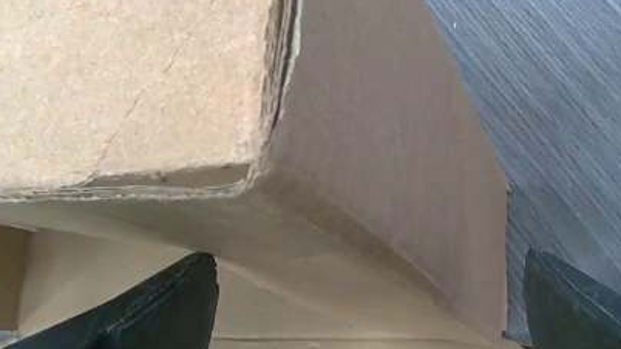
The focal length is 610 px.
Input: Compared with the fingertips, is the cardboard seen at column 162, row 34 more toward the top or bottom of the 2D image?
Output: Top.
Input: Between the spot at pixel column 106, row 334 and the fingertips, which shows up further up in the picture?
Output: The fingertips.
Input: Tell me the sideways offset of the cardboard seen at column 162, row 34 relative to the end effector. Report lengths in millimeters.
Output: Left by 30 mm.
